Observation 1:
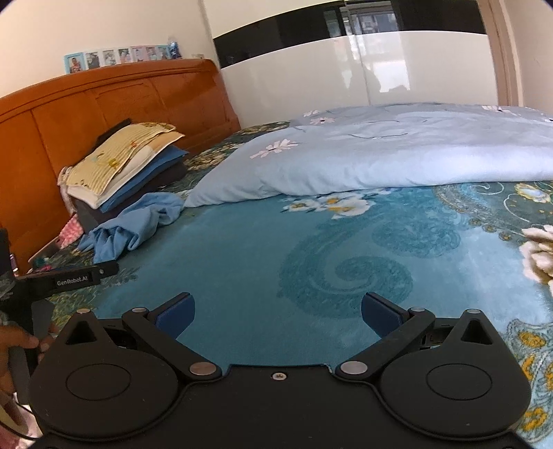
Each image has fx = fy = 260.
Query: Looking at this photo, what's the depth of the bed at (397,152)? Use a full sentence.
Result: The distance between the lens and the bed at (397,152) is 421 mm.
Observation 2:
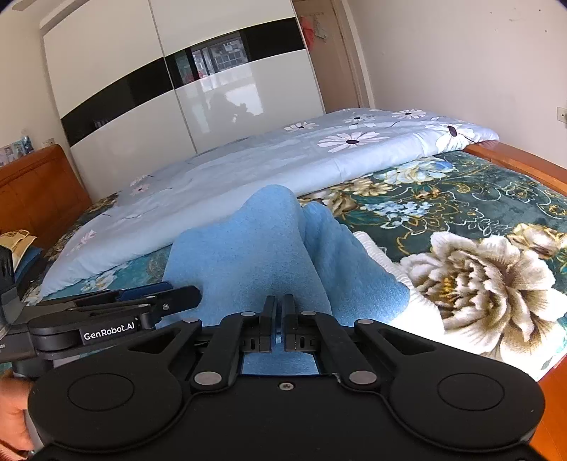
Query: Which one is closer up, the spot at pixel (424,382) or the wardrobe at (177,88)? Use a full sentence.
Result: From the camera's viewpoint, the closer of the spot at pixel (424,382) and the wardrobe at (177,88) is the spot at pixel (424,382).
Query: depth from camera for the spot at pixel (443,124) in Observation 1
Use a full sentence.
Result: The range from the camera to the spot at pixel (443,124) in Observation 1 is 556 mm.
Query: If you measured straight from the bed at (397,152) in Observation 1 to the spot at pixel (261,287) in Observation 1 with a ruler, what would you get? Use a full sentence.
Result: Taking depth into account, the bed at (397,152) in Observation 1 and the spot at pixel (261,287) in Observation 1 are 340 mm apart.
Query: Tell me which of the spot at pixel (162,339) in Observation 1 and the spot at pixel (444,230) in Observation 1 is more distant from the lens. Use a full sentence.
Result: Given the spot at pixel (162,339) in Observation 1 and the spot at pixel (444,230) in Observation 1, the farther one from the lens is the spot at pixel (444,230) in Observation 1.
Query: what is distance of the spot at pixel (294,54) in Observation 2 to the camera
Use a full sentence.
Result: The spot at pixel (294,54) in Observation 2 lies at roughly 1633 mm from the camera.
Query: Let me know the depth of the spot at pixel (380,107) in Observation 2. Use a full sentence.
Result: The spot at pixel (380,107) in Observation 2 lies at roughly 2947 mm from the camera.
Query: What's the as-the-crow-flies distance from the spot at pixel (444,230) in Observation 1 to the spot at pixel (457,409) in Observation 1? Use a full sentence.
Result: The spot at pixel (457,409) in Observation 1 lies at a distance from the spot at pixel (444,230) in Observation 1 of about 308 mm.
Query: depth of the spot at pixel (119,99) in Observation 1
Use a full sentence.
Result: The picture puts the spot at pixel (119,99) in Observation 1 at a depth of 839 mm.
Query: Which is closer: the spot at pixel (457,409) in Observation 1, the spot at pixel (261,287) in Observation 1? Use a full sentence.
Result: Between the spot at pixel (261,287) in Observation 1 and the spot at pixel (457,409) in Observation 1, the nearer to the camera turns out to be the spot at pixel (457,409) in Observation 1.
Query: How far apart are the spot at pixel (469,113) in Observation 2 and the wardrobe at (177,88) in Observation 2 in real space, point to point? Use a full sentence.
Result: The distance separating the spot at pixel (469,113) in Observation 2 and the wardrobe at (177,88) in Observation 2 is roughly 2277 mm.
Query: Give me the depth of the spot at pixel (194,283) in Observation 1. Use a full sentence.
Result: Relative to the camera, the spot at pixel (194,283) in Observation 1 sits at a depth of 328 mm.
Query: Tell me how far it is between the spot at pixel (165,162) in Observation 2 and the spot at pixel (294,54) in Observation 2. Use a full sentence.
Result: The spot at pixel (165,162) in Observation 2 and the spot at pixel (294,54) in Observation 2 are 1293 mm apart.
